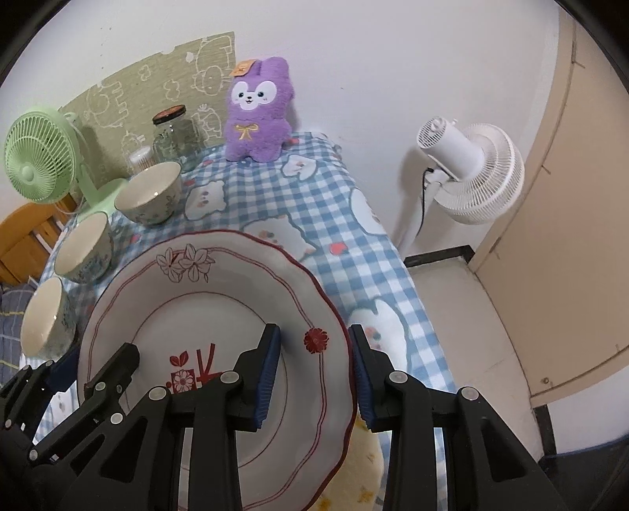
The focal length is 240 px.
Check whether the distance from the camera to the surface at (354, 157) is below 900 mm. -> Yes
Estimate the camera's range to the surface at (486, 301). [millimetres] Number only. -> 1032
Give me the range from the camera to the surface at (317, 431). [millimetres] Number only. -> 89
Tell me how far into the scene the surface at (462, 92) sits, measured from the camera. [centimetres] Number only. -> 45.1
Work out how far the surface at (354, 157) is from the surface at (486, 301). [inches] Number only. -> 40.3
